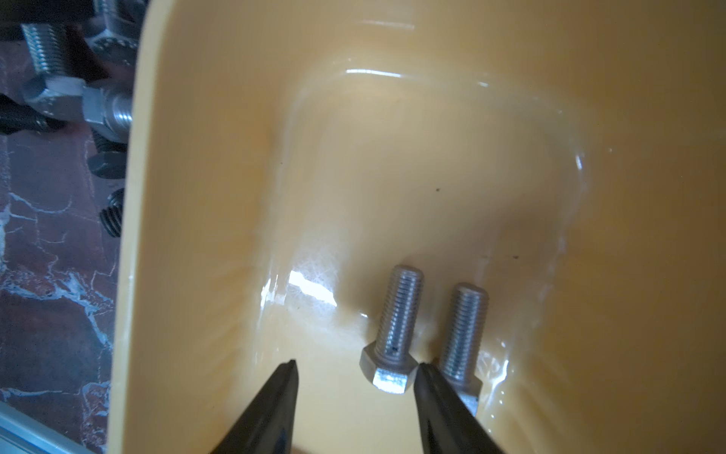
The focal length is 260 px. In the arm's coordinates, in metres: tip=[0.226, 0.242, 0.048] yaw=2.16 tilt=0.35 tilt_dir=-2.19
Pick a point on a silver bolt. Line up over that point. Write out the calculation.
Silver bolt: at (389, 364)
Going straight down, the gripper lands at: (365, 321)
Error right in the picture ≈ 0.012 m
Error up in the picture ≈ -0.008 m
Picture right, in the arm's axes = (cos(yaw), sin(yaw)) = (cos(2.16), sin(2.16)) = (-0.556, 0.831)
Picture up, in the arm's axes = (-sin(yaw), cos(yaw)) = (-0.831, -0.556)
Move = error right * picture right + error up * picture up = 0.012 * (-0.556, 0.831) + (-0.008) * (-0.831, -0.556) = (0.000, 0.014) m
Target = tip + move = (0.226, 0.242) + (0.000, 0.014) = (0.226, 0.256) m
Length of the move = sqrt(0.000^2 + 0.014^2) = 0.014 m
Lined up to begin with (within 0.02 m)? 0.014 < 0.02, so yes
